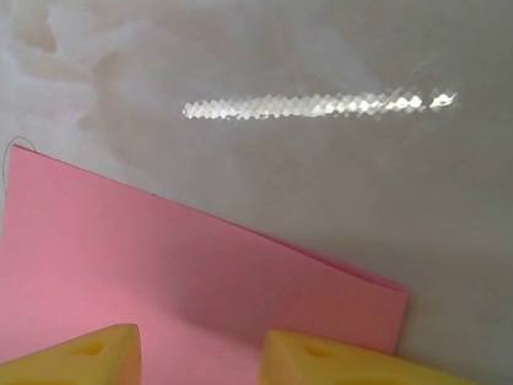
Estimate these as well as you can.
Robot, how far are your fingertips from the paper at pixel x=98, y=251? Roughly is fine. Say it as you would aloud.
Three centimetres

